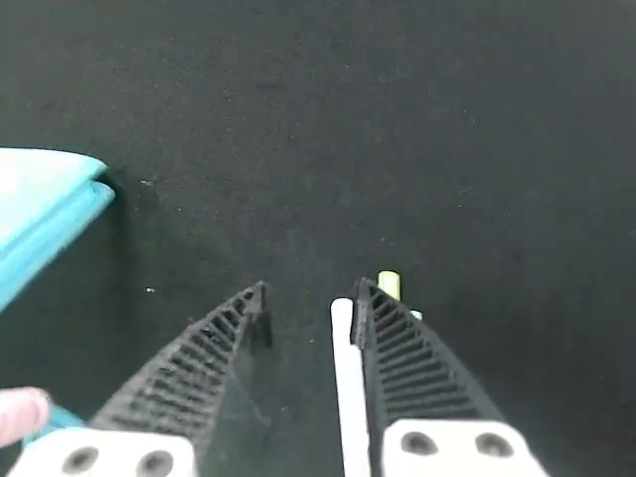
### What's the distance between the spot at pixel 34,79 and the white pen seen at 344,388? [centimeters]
Estimated: 25.8 cm.

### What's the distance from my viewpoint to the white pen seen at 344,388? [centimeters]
About 21.4 cm from the camera.

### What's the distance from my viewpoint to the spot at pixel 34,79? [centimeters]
Close to 27.7 cm.

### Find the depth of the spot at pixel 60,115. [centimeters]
It's roughly 26.7 cm from the lens.

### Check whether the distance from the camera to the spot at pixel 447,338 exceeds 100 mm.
Yes.

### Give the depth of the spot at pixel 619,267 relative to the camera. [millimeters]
It's 235 mm away.

